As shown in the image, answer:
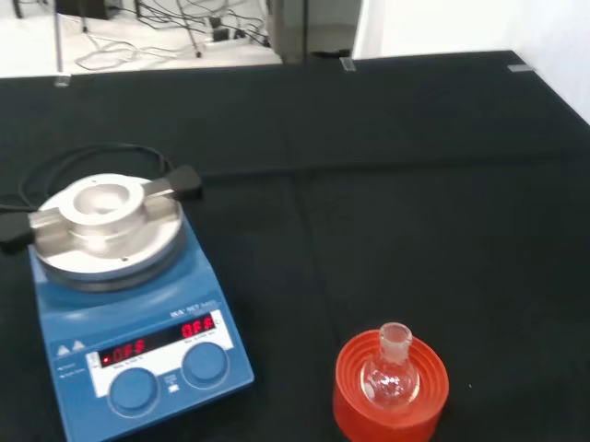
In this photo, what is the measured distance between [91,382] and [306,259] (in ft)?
0.880

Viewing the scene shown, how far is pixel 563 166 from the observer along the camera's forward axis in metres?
0.805

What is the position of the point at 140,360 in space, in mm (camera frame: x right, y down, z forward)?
(-136, 121, 491)

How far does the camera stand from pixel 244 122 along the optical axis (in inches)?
34.24

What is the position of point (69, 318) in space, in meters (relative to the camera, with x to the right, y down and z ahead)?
(-0.202, 0.086, 0.504)

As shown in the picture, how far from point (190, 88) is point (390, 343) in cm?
64.1

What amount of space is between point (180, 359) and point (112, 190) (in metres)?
0.182

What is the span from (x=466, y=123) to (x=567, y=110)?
0.180 metres

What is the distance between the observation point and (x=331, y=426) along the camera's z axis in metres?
0.494

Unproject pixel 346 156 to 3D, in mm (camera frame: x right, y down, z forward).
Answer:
(70, -95, 807)

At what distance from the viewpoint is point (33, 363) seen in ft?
1.753

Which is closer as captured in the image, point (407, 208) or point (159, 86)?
point (407, 208)

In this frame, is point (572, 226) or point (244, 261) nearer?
point (244, 261)

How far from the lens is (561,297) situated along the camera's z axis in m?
0.617

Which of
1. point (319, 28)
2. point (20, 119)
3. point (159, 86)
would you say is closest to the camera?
point (20, 119)

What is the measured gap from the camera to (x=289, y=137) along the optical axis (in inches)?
33.07

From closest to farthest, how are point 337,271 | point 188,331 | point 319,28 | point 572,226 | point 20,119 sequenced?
point 188,331
point 337,271
point 572,226
point 20,119
point 319,28

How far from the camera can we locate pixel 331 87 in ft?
3.148

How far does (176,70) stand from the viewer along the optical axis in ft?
3.242

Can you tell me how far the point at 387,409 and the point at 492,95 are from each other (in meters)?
0.661

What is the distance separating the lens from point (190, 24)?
3.139m

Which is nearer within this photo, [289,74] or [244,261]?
[244,261]

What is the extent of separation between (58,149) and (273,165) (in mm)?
303
